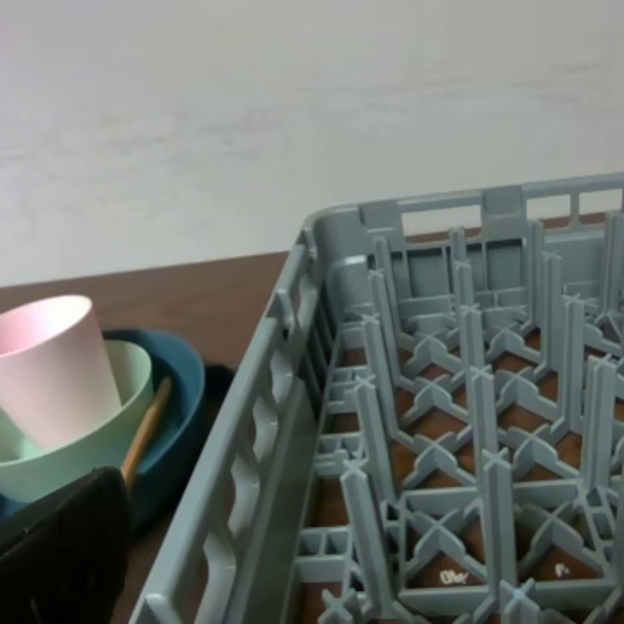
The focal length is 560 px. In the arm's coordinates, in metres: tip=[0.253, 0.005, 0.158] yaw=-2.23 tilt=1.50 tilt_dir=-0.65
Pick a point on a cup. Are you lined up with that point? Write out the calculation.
Cup: at (33, 352)
Spot straight below the gripper: below the picture
Offset right in the picture ≈ -0.216 m
Offset up in the picture ≈ 0.193 m
Picture right, in the arm's axes = (cos(yaw), sin(yaw)) = (cos(-2.23), sin(-2.23)) = (-0.612, -0.790)
Picture up, in the arm's axes = (-sin(yaw), cos(yaw)) = (0.790, -0.612)
Move = offset right × picture right + offset up × picture up = -0.216 × (-0.612, -0.790) + 0.193 × (0.790, -0.612) = (0.285, 0.053) m
Goal = tip + move = (0.253, 0.005) + (0.285, 0.053) = (0.538, 0.058) m
Length of the move = √(0.285² + 0.053²) = 0.290 m
Lined up (within 0.02 m)? 0.290 ≥ 0.02, so no
